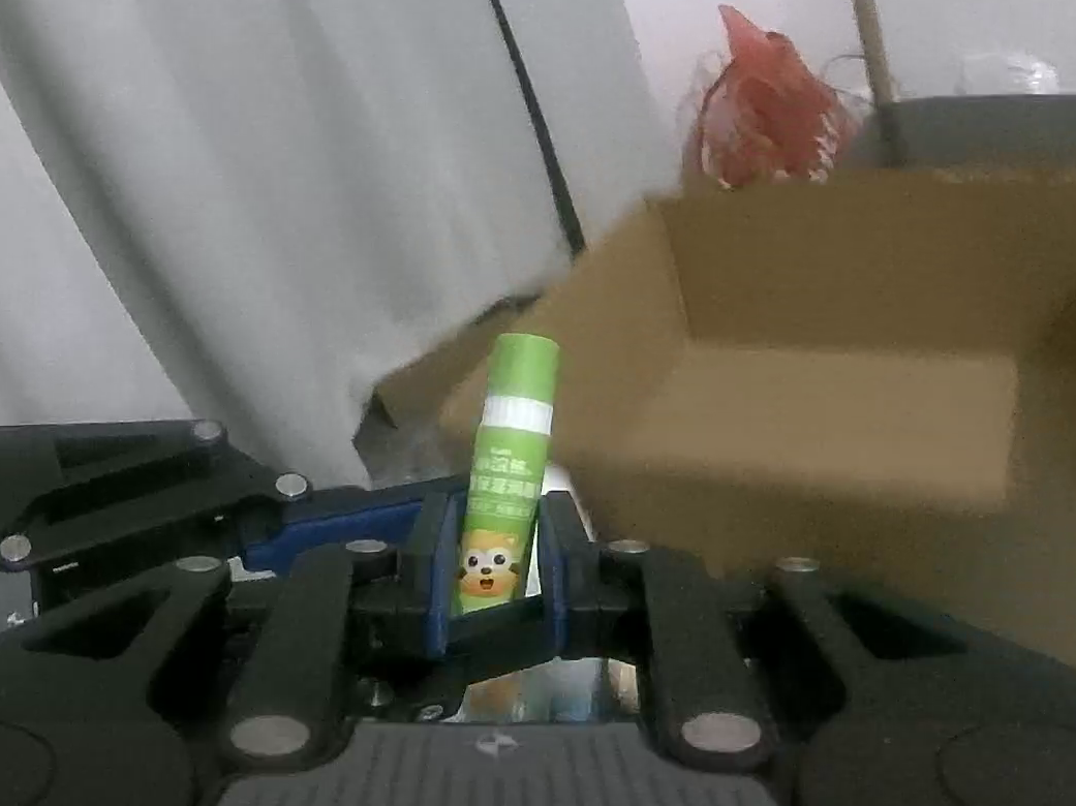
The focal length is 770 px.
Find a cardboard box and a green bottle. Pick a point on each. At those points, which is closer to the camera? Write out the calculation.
Cardboard box: pixel (954, 390), depth ≈ 36.2 cm
Green bottle: pixel (512, 441), depth ≈ 14.8 cm
Depths: 14.8 < 36.2
Answer: green bottle
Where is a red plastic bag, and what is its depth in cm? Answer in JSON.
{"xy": [770, 119], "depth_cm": 114.2}
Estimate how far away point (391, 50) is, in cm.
122.4
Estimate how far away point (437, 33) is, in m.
1.267
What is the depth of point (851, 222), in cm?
37.6
